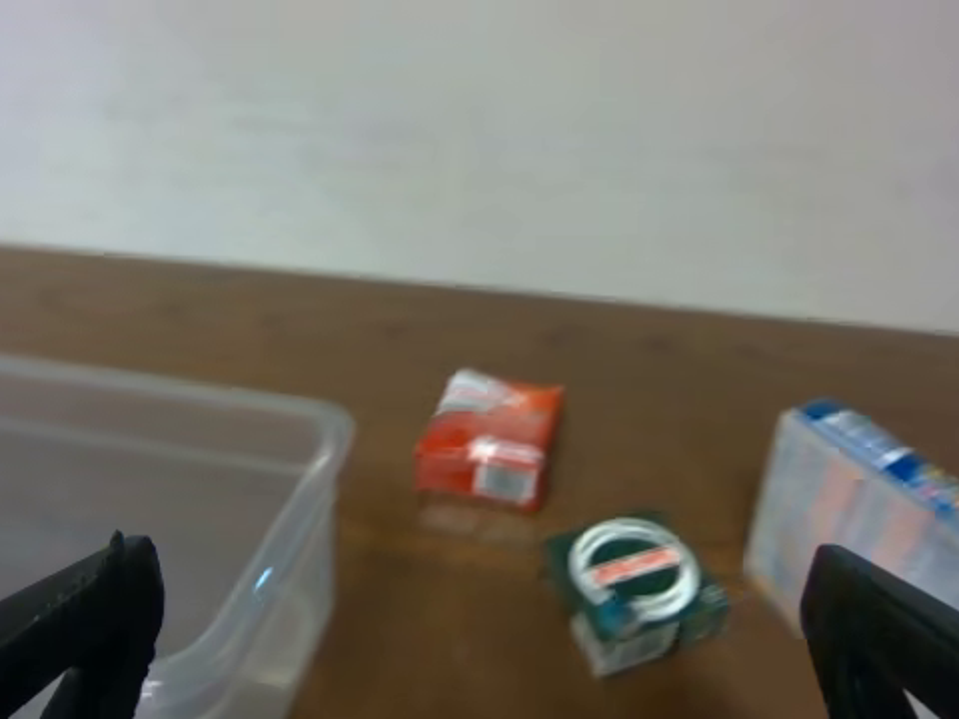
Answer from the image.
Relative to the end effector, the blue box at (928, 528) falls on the right.
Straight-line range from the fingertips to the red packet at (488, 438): 0.26 m.
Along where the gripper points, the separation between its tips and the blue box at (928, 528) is 0.11 m.
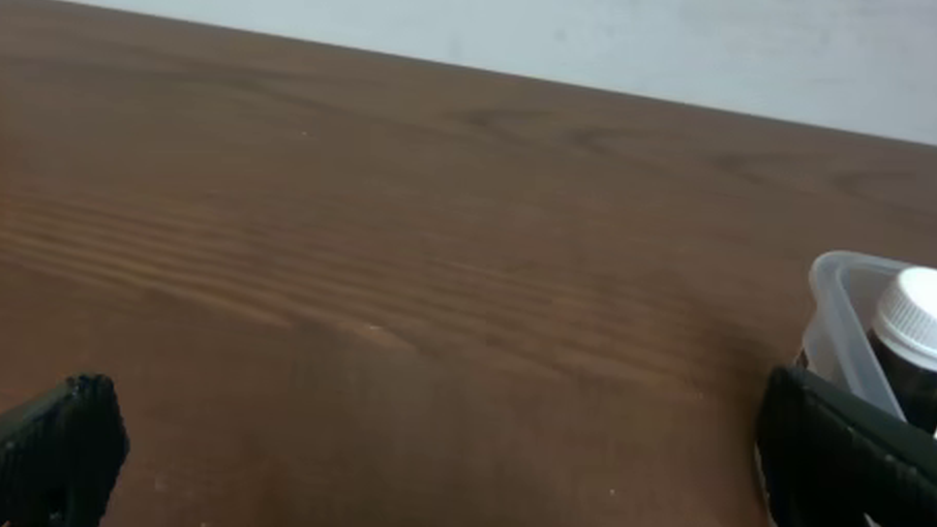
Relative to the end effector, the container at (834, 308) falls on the right.
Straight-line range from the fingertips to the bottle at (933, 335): 0.19 m.
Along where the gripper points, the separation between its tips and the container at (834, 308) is 0.11 m.
